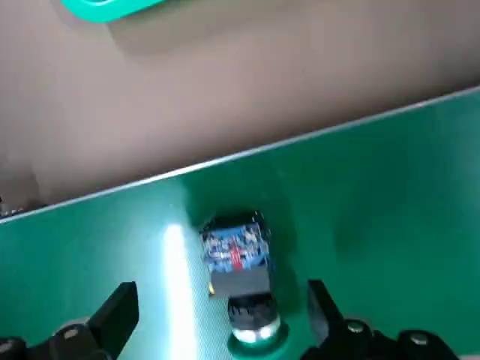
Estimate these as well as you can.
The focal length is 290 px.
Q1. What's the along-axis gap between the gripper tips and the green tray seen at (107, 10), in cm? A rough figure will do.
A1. 7 centimeters.

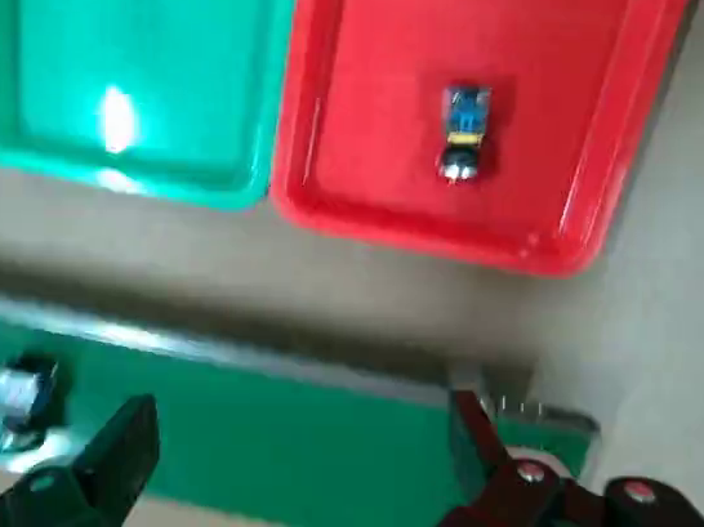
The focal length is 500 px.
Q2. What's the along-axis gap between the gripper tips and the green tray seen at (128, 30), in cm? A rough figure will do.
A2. 27 centimeters.

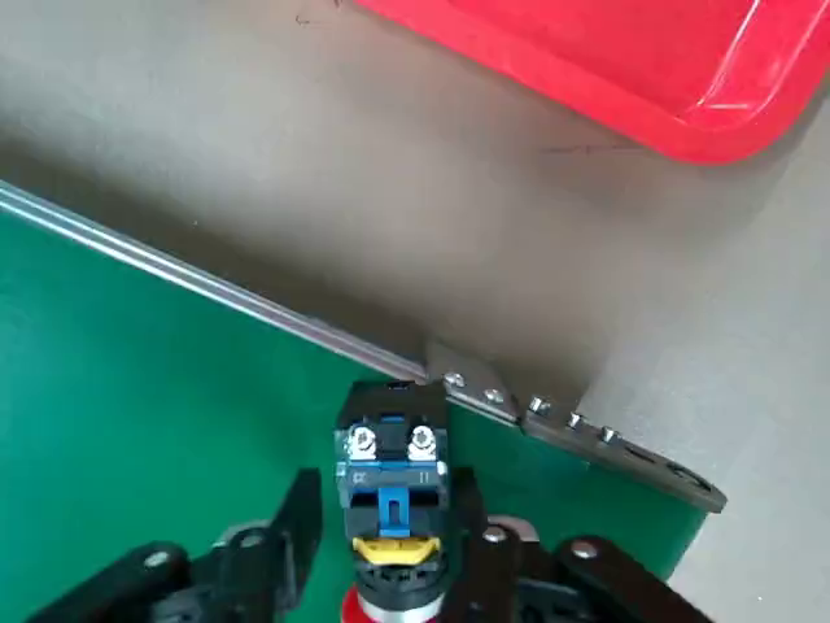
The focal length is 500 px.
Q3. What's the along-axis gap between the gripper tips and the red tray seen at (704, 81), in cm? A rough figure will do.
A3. 7 centimeters.

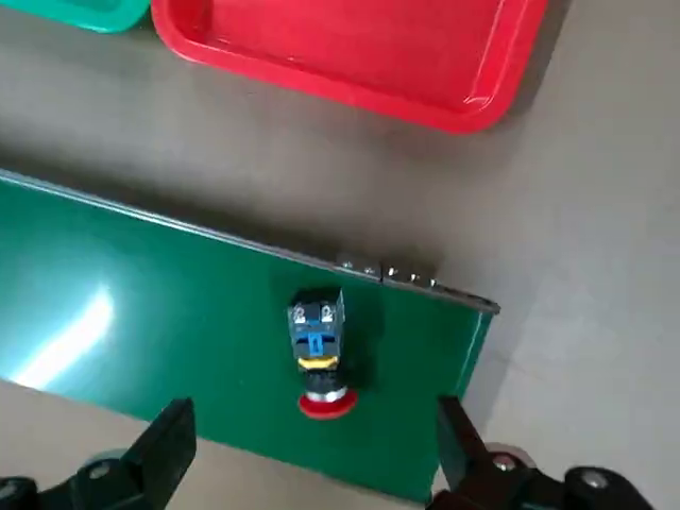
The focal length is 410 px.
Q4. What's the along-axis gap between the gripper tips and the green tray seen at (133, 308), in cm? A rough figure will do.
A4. 13 centimeters.

